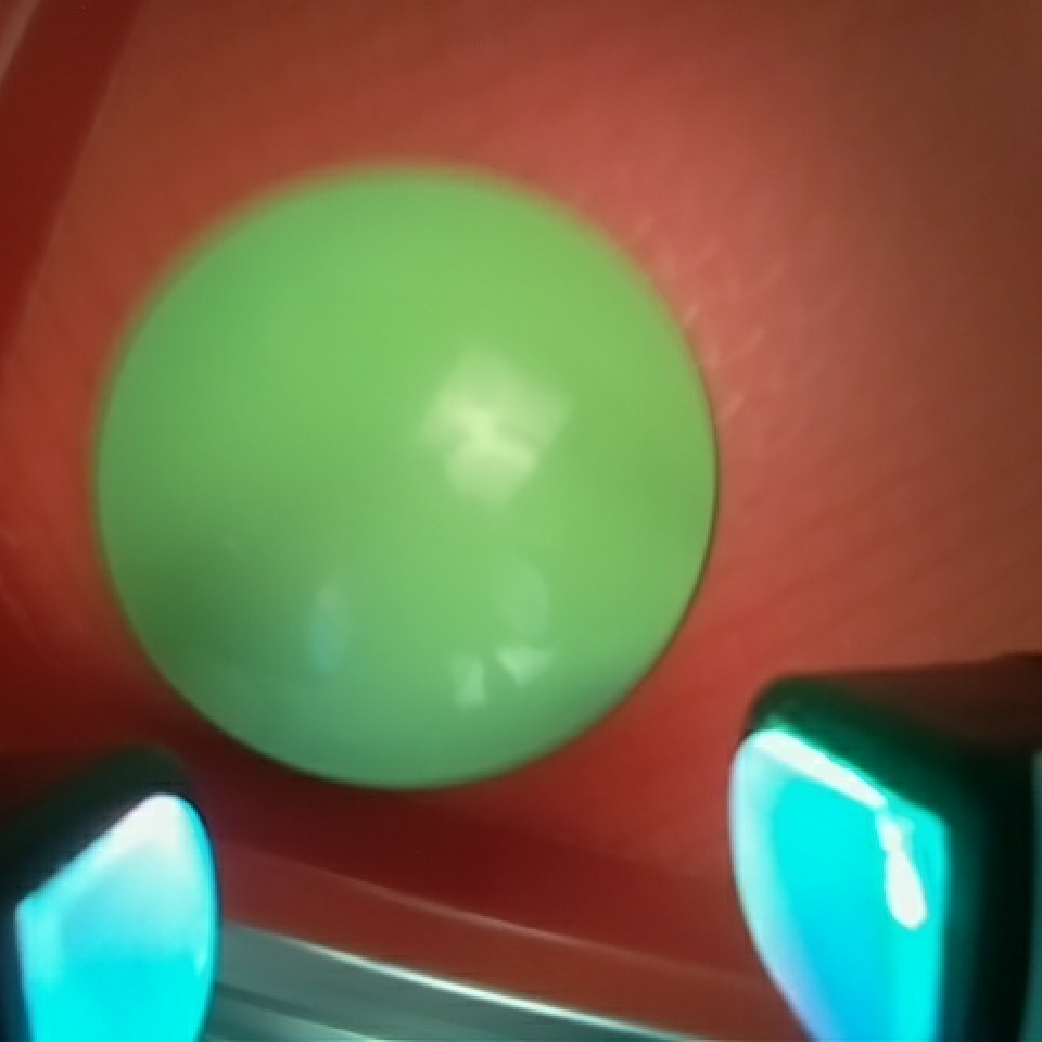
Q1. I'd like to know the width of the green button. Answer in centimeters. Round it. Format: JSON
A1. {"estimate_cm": 7}

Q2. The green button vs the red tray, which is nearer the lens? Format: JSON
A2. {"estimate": "green button"}

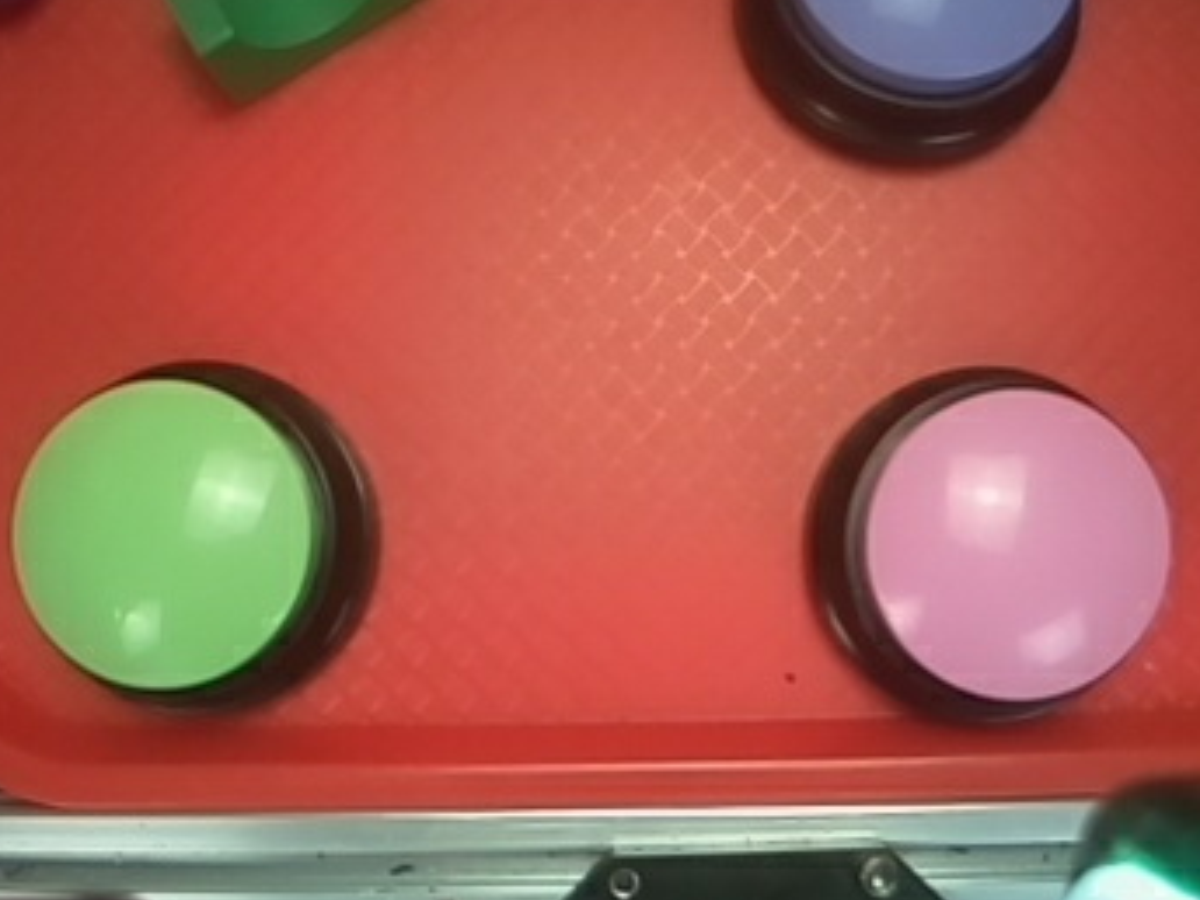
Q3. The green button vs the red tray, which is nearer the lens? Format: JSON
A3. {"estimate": "green button"}

